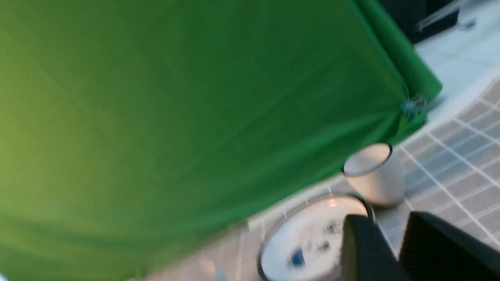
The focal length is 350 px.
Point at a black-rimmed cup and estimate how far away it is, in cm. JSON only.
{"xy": [375, 175], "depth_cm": 47.7}
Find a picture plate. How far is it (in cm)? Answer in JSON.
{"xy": [308, 238], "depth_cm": 54.3}
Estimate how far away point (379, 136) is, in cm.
65.4
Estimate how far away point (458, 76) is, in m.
0.72
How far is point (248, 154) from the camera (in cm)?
69.6
